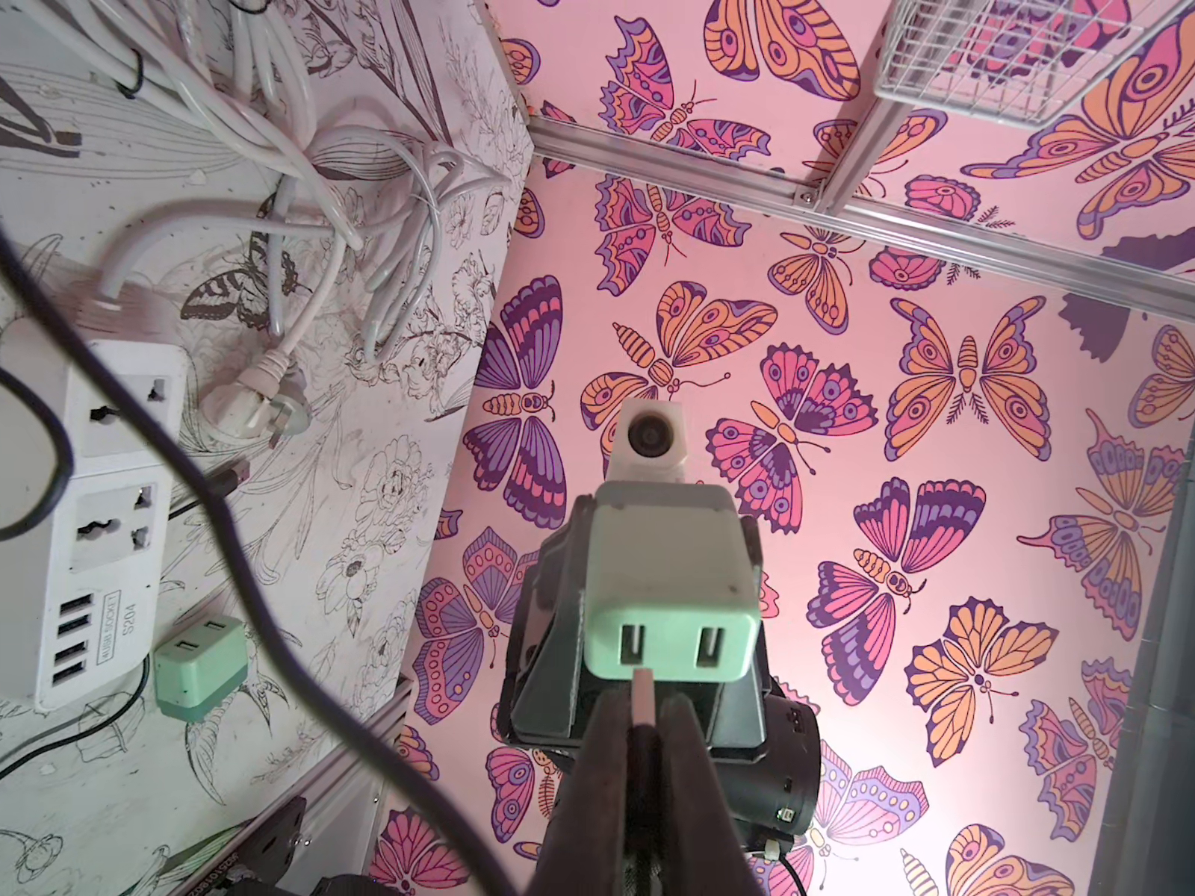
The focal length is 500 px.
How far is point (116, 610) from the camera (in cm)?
24.0
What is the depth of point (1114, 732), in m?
0.648
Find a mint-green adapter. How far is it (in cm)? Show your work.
Pixel: (199, 664)
Edges: (178, 633), (224, 698)
Span in pixels = √((224 − 178)² + (698 − 633)²) = 80 px
Real span ≈ 4.9 cm
Distance = focal length × real span ÷ span in pixels = 500 × 4.9 ÷ 80 = 30.6 cm
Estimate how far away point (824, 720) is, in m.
0.664
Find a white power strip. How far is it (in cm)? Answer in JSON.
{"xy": [69, 580], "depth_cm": 21.7}
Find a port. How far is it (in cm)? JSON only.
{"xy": [632, 632], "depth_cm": 11.6}
